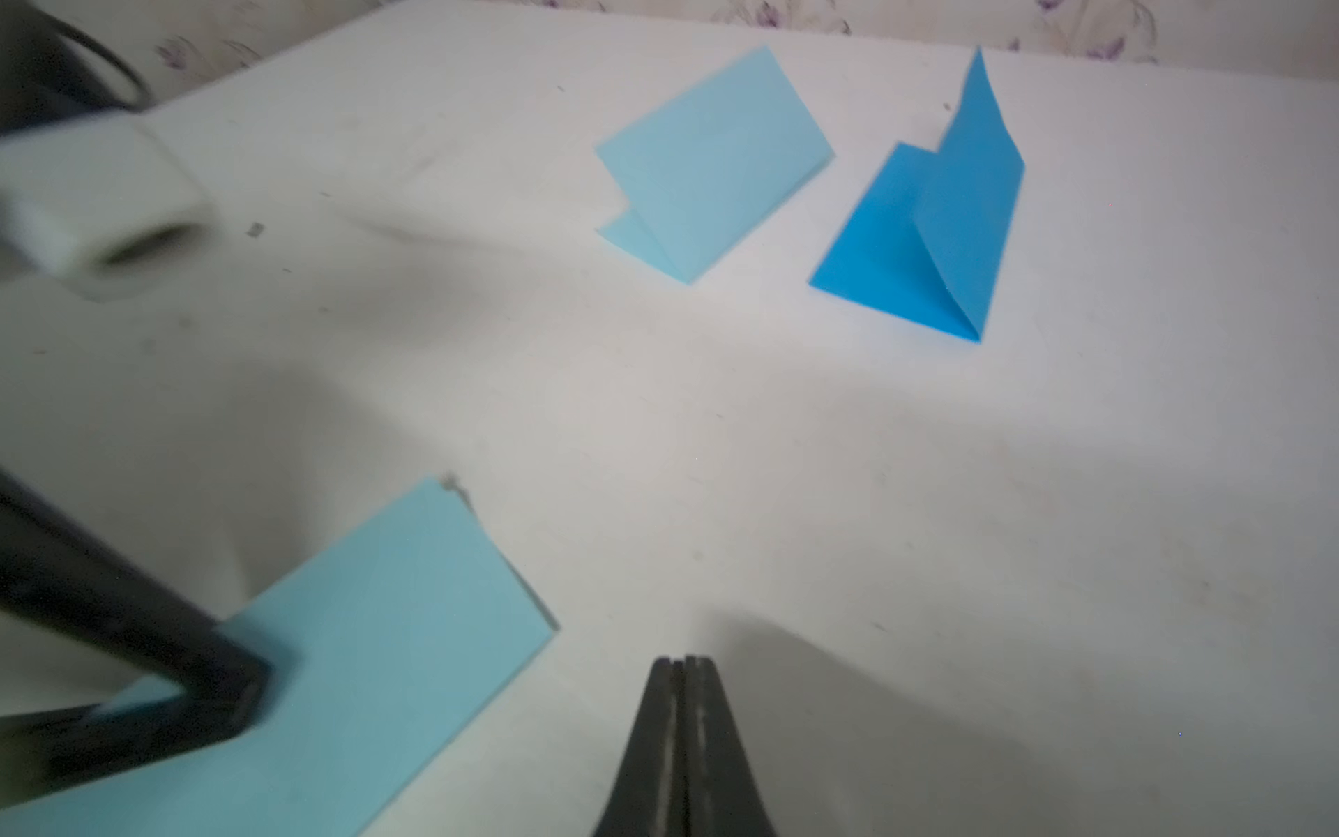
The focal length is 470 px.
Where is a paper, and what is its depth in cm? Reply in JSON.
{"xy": [713, 158], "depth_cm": 21.0}
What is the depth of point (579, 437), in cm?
15.8
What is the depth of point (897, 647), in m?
0.116
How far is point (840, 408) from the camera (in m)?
0.157
